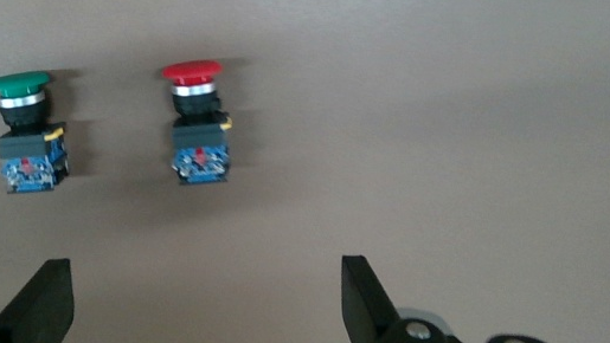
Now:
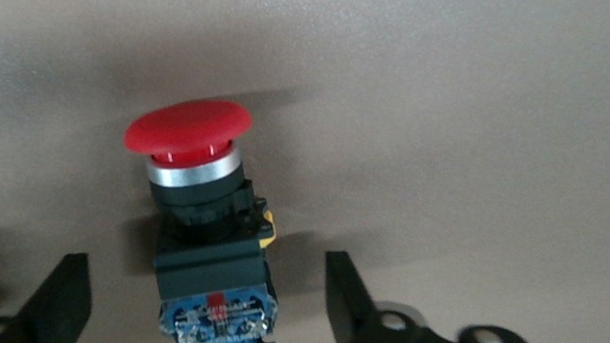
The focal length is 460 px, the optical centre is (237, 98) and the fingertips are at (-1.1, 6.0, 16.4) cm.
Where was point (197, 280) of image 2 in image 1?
[191, 141]
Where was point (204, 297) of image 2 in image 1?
[193, 150]
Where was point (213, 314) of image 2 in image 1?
[198, 159]
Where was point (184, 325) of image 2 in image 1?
[183, 164]
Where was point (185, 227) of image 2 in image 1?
[186, 115]
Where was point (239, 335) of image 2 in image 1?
[209, 171]
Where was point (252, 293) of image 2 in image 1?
[216, 150]
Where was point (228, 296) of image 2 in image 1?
[204, 150]
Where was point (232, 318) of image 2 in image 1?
[207, 162]
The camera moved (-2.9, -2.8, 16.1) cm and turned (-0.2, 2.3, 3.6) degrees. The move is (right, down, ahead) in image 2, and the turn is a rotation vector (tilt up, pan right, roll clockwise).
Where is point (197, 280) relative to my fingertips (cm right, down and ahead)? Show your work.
In image 1: (191, 141)
Lens distortion: small
Corrected for the turn = (191, 141) rotated by (0.2, -2.3, -3.6) degrees = (175, 143)
Parallax in y = 143 - 280 = -137 px
Pixels from centre = 143 - 98 = 45 px
Depth = (focal length * move down - pixels from centre * move ahead) / parallax = (460 * (-2.8) - 45 * 16.1) / (-137) = (-1288 - 724.5) / (-137) = -2012.5 / (-137) = 14.7 cm
Right of the camera = (x - centre x) * depth / focal length = (197 - 237) * 14.7 / 460 = -1.3 cm
Down from the camera = (y - centre y) * depth / focal length = (280 - 98) * 14.7 / 460 = 5.8 cm
Offset = (right, down, depth) - fingertips = (-1.3, 5.8, 14.7) - (-1.1, 6.0, 16.4) = (-0.2, -0.2, -1.7) cm
Is that point where the fingertips would close? yes
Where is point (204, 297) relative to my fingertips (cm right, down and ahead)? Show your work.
In image 1: (193, 150)
Lens distortion: small
Corrected for the turn = (193, 150) rotated by (0.2, -2.3, -3.6) degrees = (178, 152)
Parallax in y = 152 - 297 = -145 px
Pixels from centre = 152 - 98 = 54 px
Depth = (focal length * move down - pixels from centre * move ahead) / parallax = (460 * (-2.8) - 54 * 16.1) / (-145) = (-1288 - 869.4) / (-145) = -2157.4 / (-145) = 14.9 cm
Right of the camera = (x - centre x) * depth / focal length = (204 - 237) * 14.9 / 460 = -1.1 cm
Down from the camera = (y - centre y) * depth / focal length = (297 - 98) * 14.9 / 460 = 6.4 cm
Offset = (right, down, depth) - fingertips = (-1.1, 6.4, 14.9) - (-1.1, 6.0, 16.4) = (0.0, 0.4, -1.5) cm
Is that point where the fingertips would close? yes
